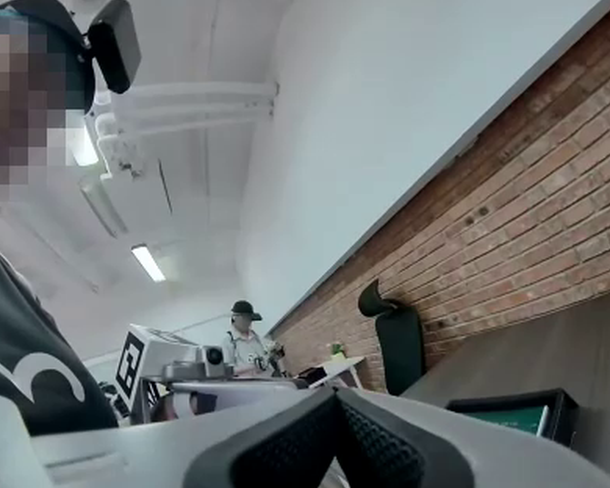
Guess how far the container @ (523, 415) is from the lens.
0.20 metres from the camera.
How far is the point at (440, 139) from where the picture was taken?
Roughly 0.71 metres.
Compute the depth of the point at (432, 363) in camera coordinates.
1.03 metres.
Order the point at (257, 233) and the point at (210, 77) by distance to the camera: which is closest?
The point at (210, 77), it seems.
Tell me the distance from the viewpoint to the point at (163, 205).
It's roughly 2.30 metres from the lens.
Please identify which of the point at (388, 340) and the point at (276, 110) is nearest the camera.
Should be the point at (388, 340).
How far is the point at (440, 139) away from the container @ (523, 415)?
Straight line: 0.81 metres.
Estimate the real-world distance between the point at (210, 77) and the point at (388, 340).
Around 2.28 metres, point to point.
